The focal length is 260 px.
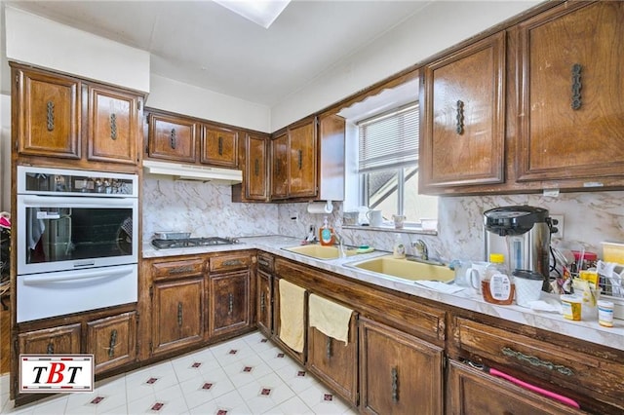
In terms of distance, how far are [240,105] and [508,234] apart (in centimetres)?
285

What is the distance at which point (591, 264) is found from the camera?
3.76 feet

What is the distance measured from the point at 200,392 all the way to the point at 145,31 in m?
2.61

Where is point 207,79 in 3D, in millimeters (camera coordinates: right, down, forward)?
(-1042, -1274, 2607)

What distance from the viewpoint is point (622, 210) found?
1.16 m

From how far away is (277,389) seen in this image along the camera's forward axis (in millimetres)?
1891

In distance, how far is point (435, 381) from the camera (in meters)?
1.23

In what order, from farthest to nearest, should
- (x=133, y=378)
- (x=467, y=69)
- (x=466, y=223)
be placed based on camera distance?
(x=133, y=378), (x=466, y=223), (x=467, y=69)

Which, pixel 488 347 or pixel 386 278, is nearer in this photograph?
pixel 488 347

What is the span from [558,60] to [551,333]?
1.10 m

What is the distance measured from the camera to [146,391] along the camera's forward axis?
1.86 metres

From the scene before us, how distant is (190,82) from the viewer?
2.68 m

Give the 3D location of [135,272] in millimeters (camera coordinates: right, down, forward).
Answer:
(-1398, 512, 2072)

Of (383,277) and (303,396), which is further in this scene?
(303,396)

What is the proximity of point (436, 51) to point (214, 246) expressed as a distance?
2.30 metres

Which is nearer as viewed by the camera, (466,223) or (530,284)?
(530,284)

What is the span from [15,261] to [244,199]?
1809mm

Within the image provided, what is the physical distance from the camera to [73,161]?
1857 millimetres

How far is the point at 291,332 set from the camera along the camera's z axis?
7.11 ft

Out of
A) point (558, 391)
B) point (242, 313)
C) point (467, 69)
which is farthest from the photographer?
point (242, 313)

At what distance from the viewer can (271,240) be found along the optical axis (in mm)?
3102

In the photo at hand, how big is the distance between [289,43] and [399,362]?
226cm

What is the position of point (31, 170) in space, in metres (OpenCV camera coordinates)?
(-1.83, -0.24, 1.71)
